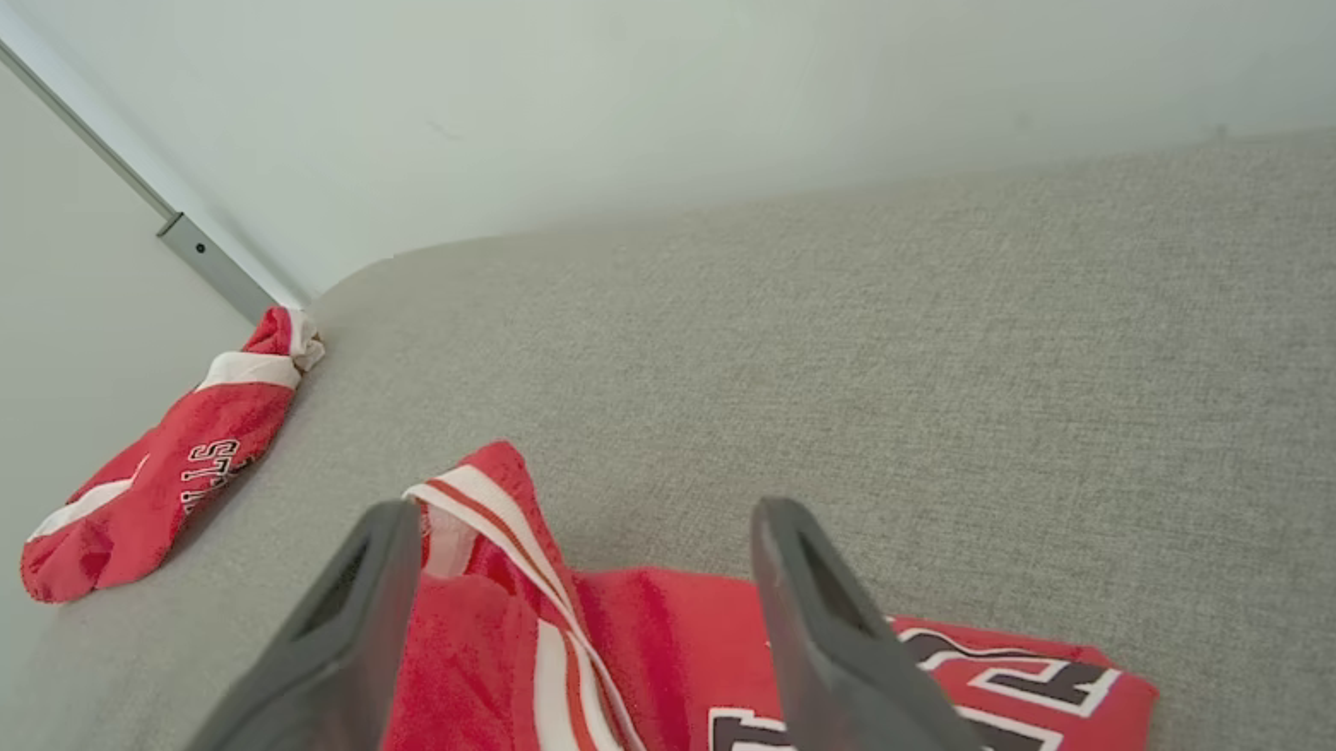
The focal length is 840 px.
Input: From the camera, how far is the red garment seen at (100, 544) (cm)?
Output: 47.8
